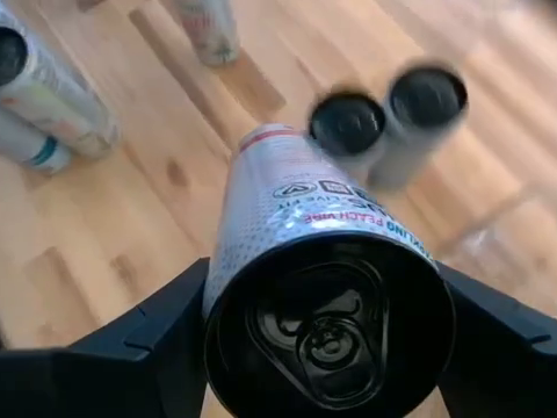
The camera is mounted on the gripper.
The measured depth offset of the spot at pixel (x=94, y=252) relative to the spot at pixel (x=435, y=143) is 14 cm.
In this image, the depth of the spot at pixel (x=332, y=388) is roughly 8 cm.
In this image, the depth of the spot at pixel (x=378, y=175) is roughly 36 cm.
